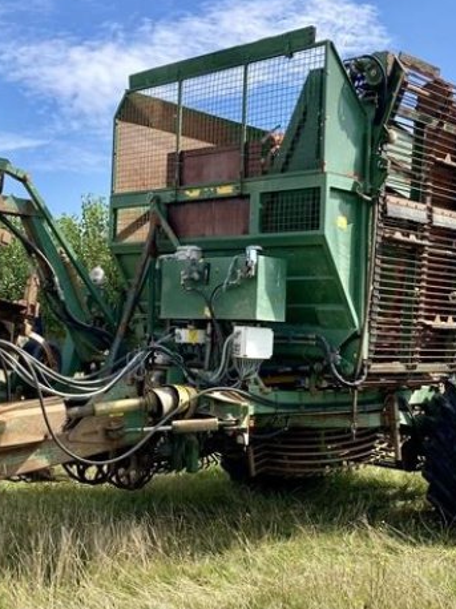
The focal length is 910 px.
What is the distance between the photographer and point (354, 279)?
5667 mm

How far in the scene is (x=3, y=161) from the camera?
578cm

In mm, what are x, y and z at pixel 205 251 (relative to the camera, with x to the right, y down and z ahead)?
(-152, -352, 6106)

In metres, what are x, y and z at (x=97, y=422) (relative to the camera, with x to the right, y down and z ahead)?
(-0.72, 0.65, 5.02)

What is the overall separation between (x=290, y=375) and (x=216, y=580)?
1380 millimetres

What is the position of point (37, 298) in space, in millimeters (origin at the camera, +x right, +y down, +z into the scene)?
(-1314, -42, 6297)

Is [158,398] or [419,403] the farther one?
[419,403]

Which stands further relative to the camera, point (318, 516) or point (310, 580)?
point (318, 516)

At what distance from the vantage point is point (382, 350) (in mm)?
5924

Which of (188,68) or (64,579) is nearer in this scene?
(64,579)

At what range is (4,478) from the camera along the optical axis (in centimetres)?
468

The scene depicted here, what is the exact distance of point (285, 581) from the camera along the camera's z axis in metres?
4.89

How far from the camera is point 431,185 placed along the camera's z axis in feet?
20.8

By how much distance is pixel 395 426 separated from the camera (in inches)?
252

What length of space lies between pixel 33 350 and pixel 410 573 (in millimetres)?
2873

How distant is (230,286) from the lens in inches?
213

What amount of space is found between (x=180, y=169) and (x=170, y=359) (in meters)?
1.47

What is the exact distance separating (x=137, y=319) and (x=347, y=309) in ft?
5.10

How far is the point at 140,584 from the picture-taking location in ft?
16.2

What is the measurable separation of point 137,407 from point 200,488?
292 cm

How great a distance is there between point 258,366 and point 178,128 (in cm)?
190
